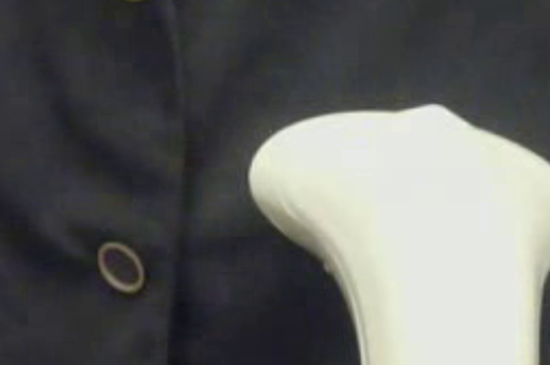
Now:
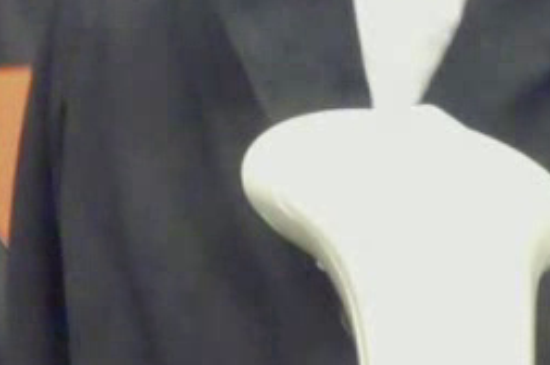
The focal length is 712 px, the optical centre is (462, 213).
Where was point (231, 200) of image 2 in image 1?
out of view
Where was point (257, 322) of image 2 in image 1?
[28, 8]
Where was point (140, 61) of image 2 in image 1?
out of view
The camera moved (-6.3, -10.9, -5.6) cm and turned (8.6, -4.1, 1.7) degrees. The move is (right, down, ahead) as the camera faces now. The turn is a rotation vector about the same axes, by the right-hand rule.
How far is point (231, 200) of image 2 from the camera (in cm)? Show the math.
Same point in image 1: out of view, so can't triangulate
Depth by eye ~ 30.9 cm
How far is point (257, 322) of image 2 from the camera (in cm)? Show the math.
Same point in image 1: (28, 8)
Lens distortion: too large to triangulate
Depth by eye ~ 31.2 cm
